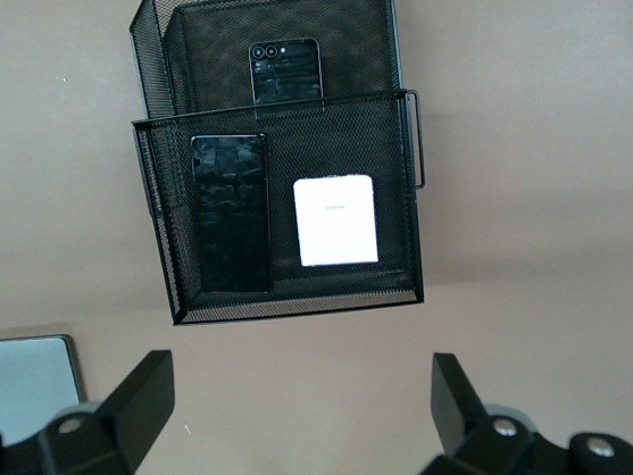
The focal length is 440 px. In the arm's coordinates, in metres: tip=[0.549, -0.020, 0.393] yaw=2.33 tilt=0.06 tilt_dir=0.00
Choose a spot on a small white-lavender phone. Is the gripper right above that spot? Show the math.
Small white-lavender phone: pixel (335, 221)
Going straight down, the gripper lands at: (333, 224)
Gap right in the image ≈ 0.003 m
Gap up in the image ≈ 0.004 m
Image right, in the arm's axes = (cos(yaw), sin(yaw)) = (cos(2.33), sin(2.33)) = (-0.688, 0.725)
Image up, in the arm's axes = (-sin(yaw), cos(yaw)) = (-0.725, -0.688)
Move = gap right × image right + gap up × image up = 0.003 × (-0.688, 0.725) + 0.004 × (-0.725, -0.688) = (-0.005, -0.001) m
Goal = tip + move = (0.549, -0.020) + (-0.005, -0.001) = (0.544, -0.021) m
Distance to move = √((-0.005)² + (-0.001)²) = 0.005 m
Lined up (within 0.02 m)? 0.005 < 0.02, so yes
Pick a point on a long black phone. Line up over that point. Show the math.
Long black phone: pixel (232, 213)
Going straight down, the gripper lands at: (333, 224)
Gap right in the image ≈ -0.097 m
Gap up in the image ≈ 0.011 m
Image right, in the arm's axes = (cos(yaw), sin(yaw)) = (cos(2.33), sin(2.33)) = (-0.688, 0.725)
Image up, in the arm's axes = (-sin(yaw), cos(yaw)) = (-0.725, -0.688)
Move = gap right × image right + gap up × image up = -0.097 × (-0.688, 0.725) + 0.011 × (-0.725, -0.688) = (0.059, -0.078) m
Goal = tip + move = (0.549, -0.020) + (0.059, -0.078) = (0.608, -0.098) m
Distance to move = √(0.059² + (-0.078)²) = 0.098 m
Lined up before the move (within 0.02 m)? 0.098 ≥ 0.02, so no
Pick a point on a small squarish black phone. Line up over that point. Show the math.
Small squarish black phone: pixel (285, 71)
Going straight down, the gripper lands at: (333, 224)
Gap right in the image ≈ -0.049 m
Gap up in the image ≈ 0.149 m
Image right, in the arm's axes = (cos(yaw), sin(yaw)) = (cos(2.33), sin(2.33)) = (-0.688, 0.725)
Image up, in the arm's axes = (-sin(yaw), cos(yaw)) = (-0.725, -0.688)
Move = gap right × image right + gap up × image up = -0.049 × (-0.688, 0.725) + 0.149 × (-0.725, -0.688) = (-0.074, -0.138) m
Goal = tip + move = (0.549, -0.020) + (-0.074, -0.138) = (0.475, -0.158) m
Distance to move = √((-0.074)² + (-0.138)²) = 0.157 m
Lined up before the move (within 0.02 m)? 0.157 ≥ 0.02, so no
